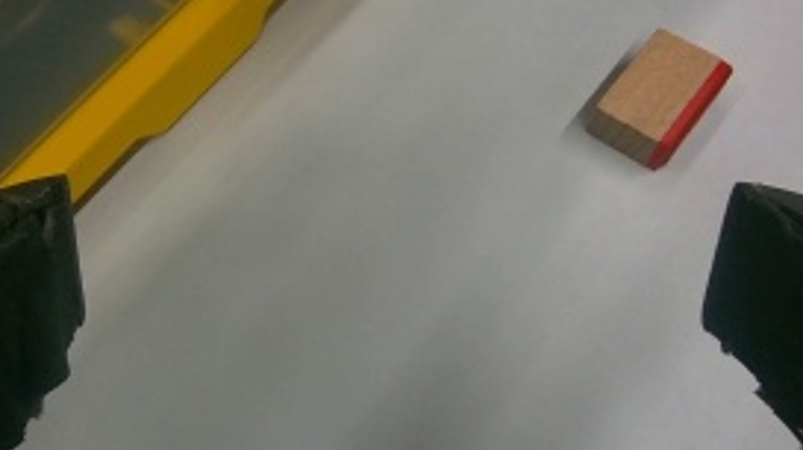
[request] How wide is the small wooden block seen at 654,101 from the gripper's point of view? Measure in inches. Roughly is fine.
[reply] Approximately 1 in.
